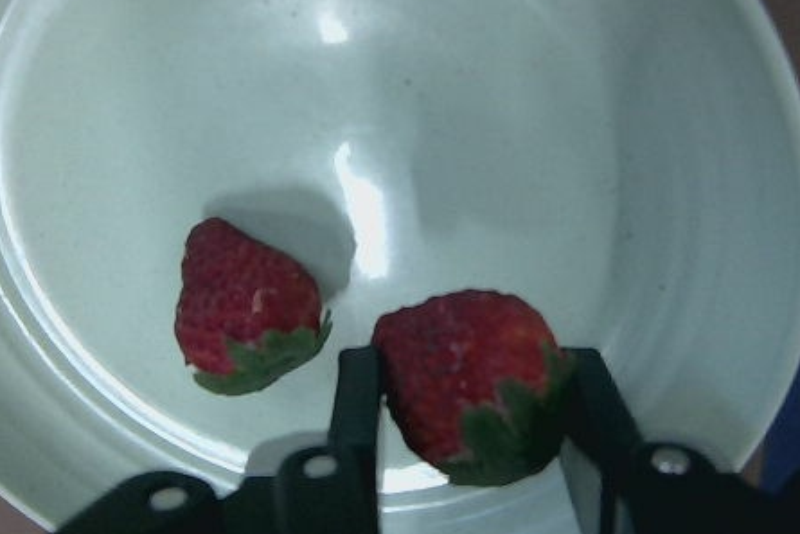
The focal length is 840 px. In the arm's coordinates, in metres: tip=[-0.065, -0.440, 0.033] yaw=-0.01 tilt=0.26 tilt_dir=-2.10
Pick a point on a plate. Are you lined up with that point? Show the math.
Plate: pixel (392, 20)
Going straight down, the gripper lands at: (474, 402)
Error right in the image ≈ -0.019 m
Error up in the image ≈ 0.065 m
Image right, in the arm's axes = (cos(yaw), sin(yaw)) = (cos(-0.01), sin(-0.01)) = (1.000, -0.010)
Image up, in the arm's axes = (-sin(yaw), cos(yaw)) = (0.010, 1.000)
Move = error right × image right + error up × image up = -0.019 × (1.000, -0.010) + 0.065 × (0.010, 1.000) = (-0.018, 0.065) m
Target = tip + move = (-0.065, -0.440) + (-0.018, 0.065) = (-0.083, -0.375) m
Length of the move = √((-0.018)² + 0.065²) = 0.067 m
Lined up (within 0.02 m)? 0.067 ≥ 0.02, so no
